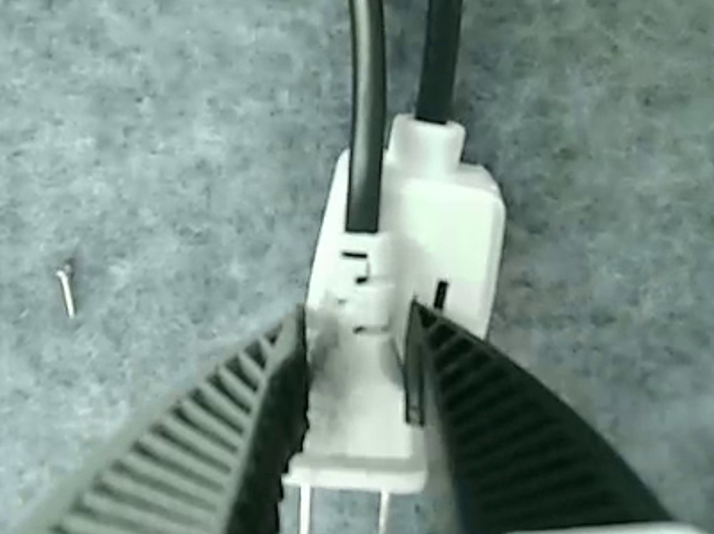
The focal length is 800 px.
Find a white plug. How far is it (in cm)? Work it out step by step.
Pixel: (433, 251)
Opposite edges: (366, 490), (431, 123)
Span in pixels = √((431 - 366)² + (490 - 123)²) = 373 px
Real span ≈ 5.7 cm
Depth = focal length · real span / span in pixels = 800 · 5.7 / 373 = 12.2 cm
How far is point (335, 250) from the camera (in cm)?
12.5
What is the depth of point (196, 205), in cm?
14.2
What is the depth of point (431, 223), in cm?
12.6
